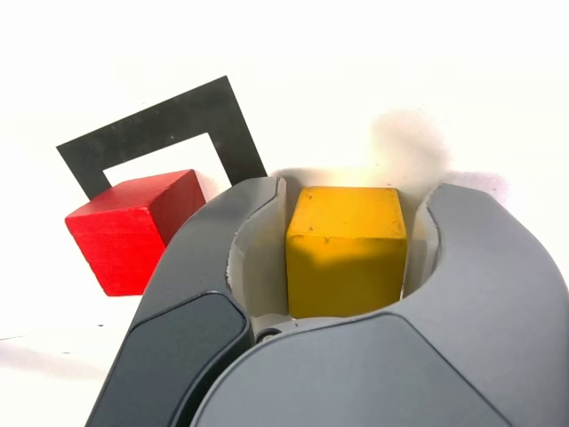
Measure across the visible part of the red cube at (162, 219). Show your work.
Real size ≈ 5.5 cm
Edges: (88, 262), (203, 196)
Size in the image = sqrt((203 - 88)^2 + (262 - 196)^2) = 133 px
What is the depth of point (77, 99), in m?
0.154
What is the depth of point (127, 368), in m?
0.063
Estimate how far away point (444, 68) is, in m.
0.120
